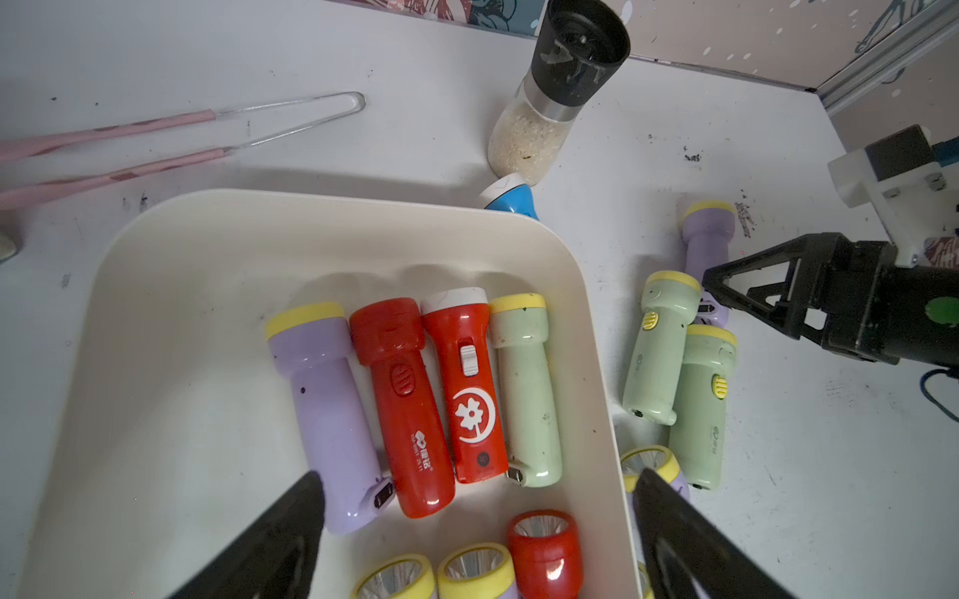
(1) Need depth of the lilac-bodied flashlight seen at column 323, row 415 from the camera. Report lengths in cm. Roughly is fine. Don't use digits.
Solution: nineteen centimetres
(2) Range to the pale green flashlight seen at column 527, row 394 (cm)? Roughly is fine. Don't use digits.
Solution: twenty-three centimetres
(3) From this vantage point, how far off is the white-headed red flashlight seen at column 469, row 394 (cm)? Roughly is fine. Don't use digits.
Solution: twenty-two centimetres
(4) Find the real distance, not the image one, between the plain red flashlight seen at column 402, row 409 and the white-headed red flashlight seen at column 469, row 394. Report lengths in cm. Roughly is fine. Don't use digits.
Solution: four centimetres
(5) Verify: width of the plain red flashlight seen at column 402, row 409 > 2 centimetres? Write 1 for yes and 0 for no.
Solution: 1
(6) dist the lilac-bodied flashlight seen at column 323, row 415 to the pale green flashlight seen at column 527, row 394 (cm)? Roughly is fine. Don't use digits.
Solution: thirteen centimetres
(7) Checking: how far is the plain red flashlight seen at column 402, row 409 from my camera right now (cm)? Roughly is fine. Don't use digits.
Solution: twenty centimetres
